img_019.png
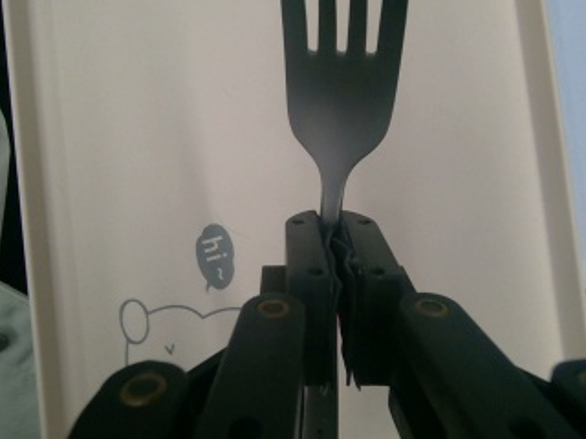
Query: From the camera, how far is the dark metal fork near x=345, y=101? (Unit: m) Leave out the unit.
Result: 0.101
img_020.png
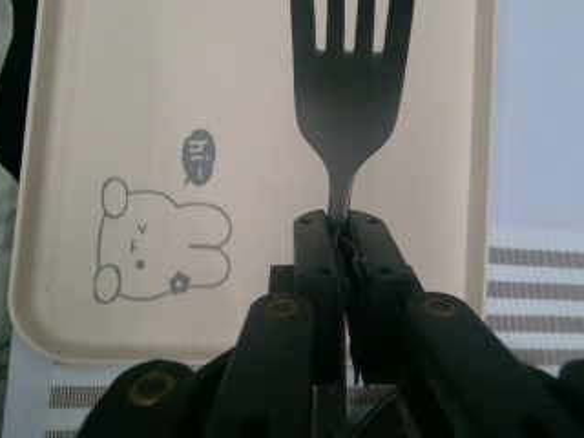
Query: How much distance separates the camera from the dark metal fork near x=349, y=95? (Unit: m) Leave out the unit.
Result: 0.100
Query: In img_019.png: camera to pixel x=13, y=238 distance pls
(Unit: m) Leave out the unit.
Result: 0.249
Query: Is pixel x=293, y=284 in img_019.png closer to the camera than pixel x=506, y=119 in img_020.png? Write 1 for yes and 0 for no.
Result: 1
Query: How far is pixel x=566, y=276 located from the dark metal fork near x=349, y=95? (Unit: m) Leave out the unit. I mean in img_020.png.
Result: 0.260
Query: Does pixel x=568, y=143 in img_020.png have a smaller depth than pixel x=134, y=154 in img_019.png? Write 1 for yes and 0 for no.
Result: 0
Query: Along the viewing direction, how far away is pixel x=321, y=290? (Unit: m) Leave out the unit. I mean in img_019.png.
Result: 0.077
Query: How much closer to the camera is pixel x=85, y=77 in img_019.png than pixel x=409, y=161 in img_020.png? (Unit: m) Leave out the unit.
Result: 0.055
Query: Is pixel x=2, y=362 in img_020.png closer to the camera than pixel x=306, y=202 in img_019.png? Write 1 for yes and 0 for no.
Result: 0
